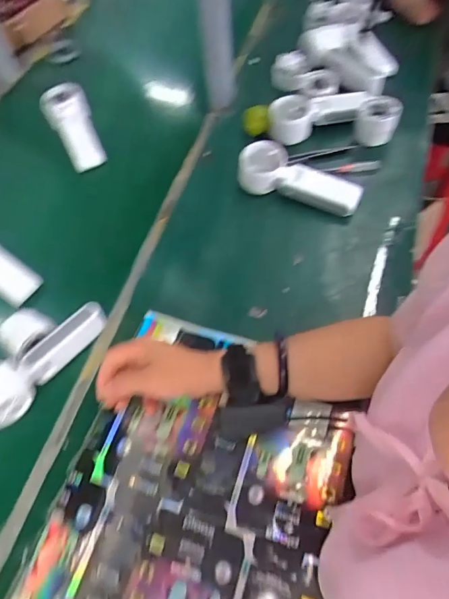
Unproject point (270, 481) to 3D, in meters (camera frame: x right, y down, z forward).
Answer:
(0.047, 0.184, 0.425)

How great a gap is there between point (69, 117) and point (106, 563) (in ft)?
2.071

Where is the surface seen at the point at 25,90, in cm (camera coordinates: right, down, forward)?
(-38.4, -40.4, 80.7)

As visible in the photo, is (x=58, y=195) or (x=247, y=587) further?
(x=58, y=195)

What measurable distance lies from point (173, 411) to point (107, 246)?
1.940 ft

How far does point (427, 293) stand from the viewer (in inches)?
13.18

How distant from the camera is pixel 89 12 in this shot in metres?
0.914

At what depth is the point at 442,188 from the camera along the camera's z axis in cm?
100.3

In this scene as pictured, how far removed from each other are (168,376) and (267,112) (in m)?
0.447

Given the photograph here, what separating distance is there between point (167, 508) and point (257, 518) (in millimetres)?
90

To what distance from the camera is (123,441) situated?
0.452m

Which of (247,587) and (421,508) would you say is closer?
(421,508)

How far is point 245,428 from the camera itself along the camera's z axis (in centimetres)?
43.7

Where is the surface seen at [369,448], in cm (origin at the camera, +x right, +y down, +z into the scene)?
(11.7, 12.0, 33.7)

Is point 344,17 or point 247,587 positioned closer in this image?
point 247,587

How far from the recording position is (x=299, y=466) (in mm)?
426

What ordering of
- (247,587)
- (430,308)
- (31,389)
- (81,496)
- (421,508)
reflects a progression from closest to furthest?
1. (421,508)
2. (430,308)
3. (247,587)
4. (81,496)
5. (31,389)

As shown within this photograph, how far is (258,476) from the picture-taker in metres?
0.426

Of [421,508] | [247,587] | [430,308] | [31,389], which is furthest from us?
[31,389]

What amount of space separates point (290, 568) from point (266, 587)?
0.027 m

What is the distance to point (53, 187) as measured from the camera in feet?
2.727

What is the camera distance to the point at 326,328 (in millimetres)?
442

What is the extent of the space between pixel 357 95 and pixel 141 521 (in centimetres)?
65.5
